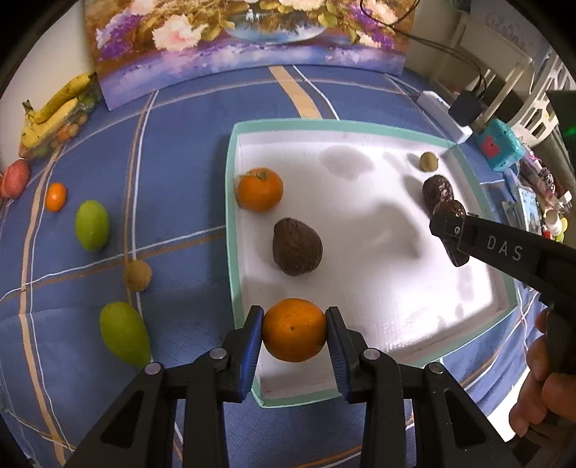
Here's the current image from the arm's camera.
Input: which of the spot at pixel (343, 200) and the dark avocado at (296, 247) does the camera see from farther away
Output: the spot at pixel (343, 200)
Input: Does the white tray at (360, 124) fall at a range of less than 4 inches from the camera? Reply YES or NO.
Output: NO
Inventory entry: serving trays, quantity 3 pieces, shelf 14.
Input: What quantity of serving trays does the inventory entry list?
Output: The entry lists 3 pieces.
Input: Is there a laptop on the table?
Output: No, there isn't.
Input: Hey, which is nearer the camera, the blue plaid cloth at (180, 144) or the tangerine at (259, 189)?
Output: the tangerine
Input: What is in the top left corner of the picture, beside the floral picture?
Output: It is a bunch of yellow bananas.
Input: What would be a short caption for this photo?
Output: Robot gripper handling fruit over a tray
